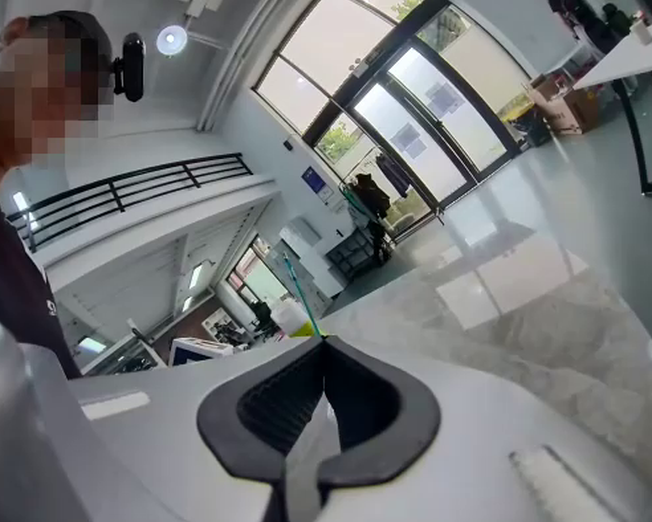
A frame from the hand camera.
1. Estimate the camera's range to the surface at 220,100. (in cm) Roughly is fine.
304 cm
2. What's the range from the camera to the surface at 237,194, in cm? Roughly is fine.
314 cm
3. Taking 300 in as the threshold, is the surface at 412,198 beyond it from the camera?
no
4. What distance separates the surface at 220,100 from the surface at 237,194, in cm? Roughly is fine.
222 cm
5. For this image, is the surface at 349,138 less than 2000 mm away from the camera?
no
